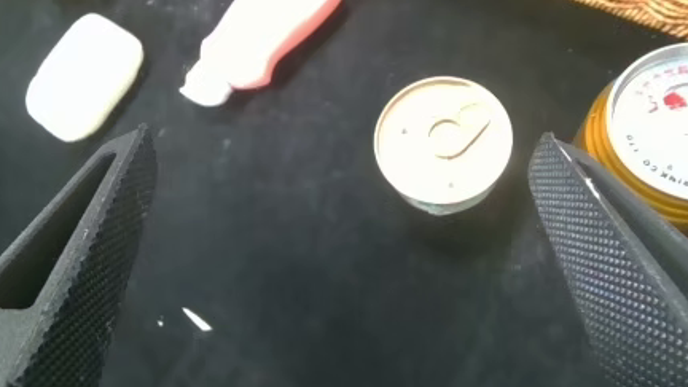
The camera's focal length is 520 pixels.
Of the surface at (137, 150) and the surface at (292, 306), which sits deeper in the scene?
The surface at (292, 306)
For the log: distance between the surface at (441, 338) and the surface at (292, 306)?
~8.1 centimetres
How much distance separates the camera from the surface at (188, 46)?
~35.2 centimetres
